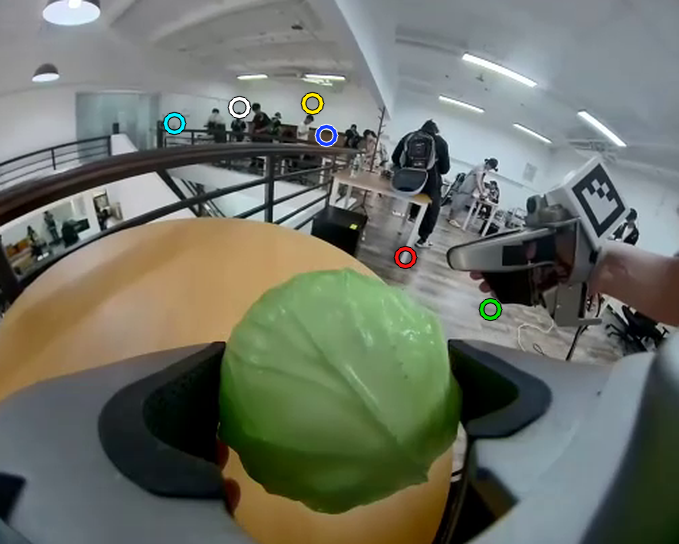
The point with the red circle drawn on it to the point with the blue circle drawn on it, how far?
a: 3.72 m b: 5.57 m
b
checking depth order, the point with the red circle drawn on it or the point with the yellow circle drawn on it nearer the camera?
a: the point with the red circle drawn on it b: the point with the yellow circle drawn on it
a
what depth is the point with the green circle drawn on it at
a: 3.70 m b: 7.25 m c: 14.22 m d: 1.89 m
d
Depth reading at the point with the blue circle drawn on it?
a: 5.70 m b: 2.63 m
a
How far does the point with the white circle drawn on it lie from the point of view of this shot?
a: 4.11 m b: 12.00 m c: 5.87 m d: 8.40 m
c
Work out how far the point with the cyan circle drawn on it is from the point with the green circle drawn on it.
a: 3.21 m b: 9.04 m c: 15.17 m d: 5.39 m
b
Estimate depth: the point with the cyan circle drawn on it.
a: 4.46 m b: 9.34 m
a
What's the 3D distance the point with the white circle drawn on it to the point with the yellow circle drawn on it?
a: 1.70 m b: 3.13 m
b
